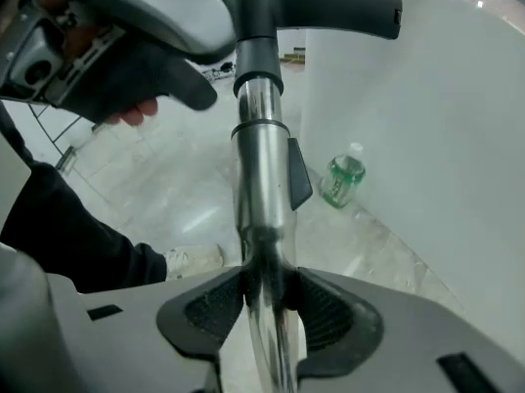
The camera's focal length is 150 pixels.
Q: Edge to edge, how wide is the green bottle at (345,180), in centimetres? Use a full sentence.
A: For the green bottle at (345,180), the width is 9.0 centimetres.
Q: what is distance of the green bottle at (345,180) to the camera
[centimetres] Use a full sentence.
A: The distance between the lens and the green bottle at (345,180) is 36.6 centimetres.
